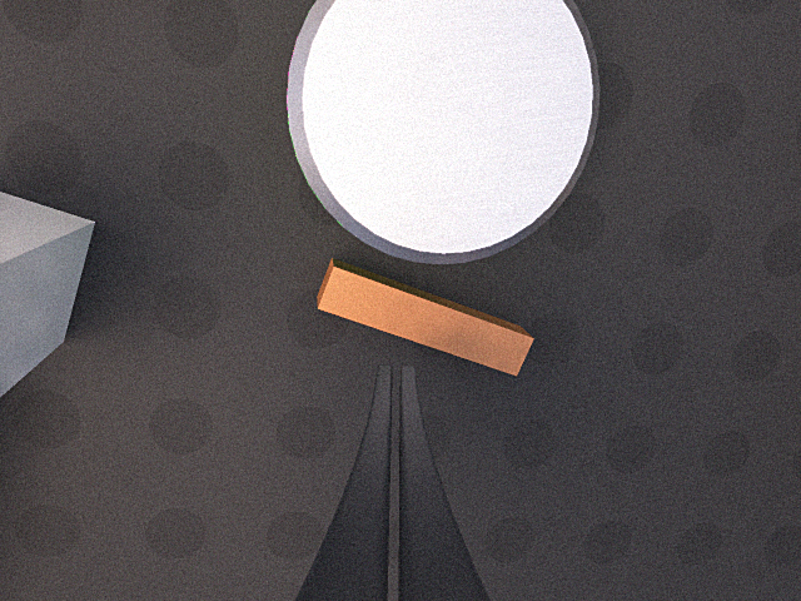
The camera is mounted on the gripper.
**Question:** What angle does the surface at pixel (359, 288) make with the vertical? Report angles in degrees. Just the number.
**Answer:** 90

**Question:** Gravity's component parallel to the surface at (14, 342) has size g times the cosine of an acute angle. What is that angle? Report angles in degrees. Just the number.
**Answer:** 0

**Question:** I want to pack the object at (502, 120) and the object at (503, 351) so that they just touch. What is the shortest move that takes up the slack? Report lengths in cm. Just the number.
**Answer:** 1

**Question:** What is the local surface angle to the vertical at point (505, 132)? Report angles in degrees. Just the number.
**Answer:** 90

